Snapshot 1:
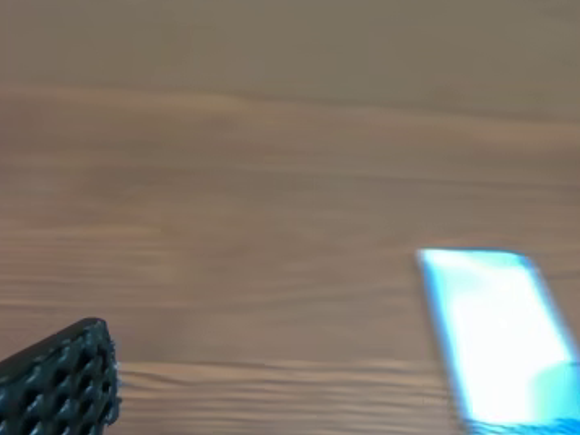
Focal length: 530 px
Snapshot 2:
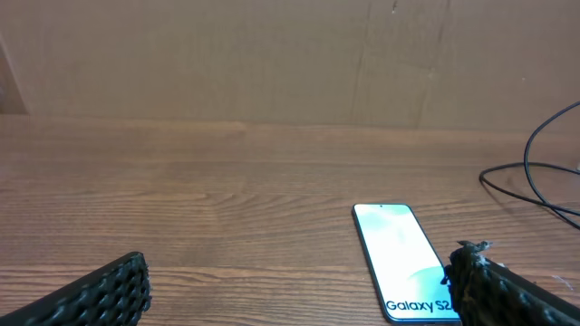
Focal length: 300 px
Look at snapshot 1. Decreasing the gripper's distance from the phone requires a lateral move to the right.
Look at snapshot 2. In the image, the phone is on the right.
